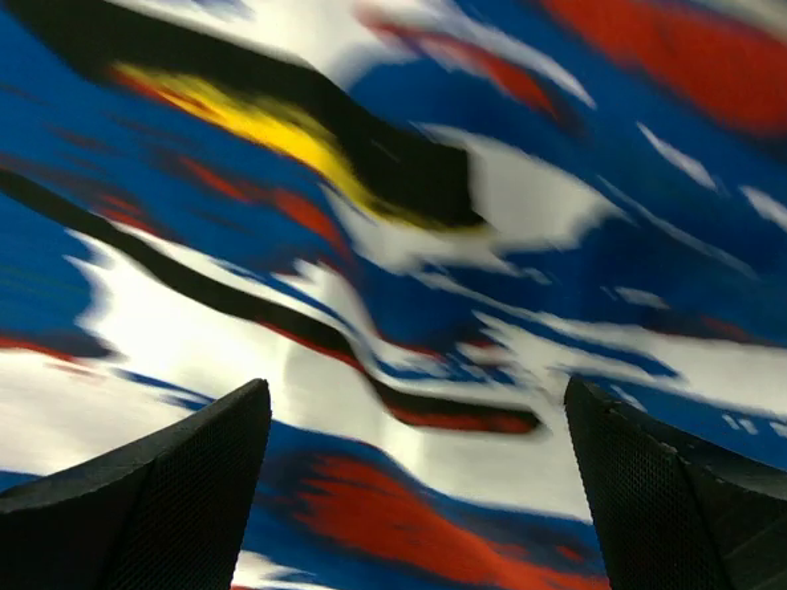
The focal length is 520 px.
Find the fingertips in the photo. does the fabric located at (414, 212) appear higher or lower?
higher
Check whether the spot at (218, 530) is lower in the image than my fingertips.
yes
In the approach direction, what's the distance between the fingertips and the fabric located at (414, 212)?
3.3 centimetres
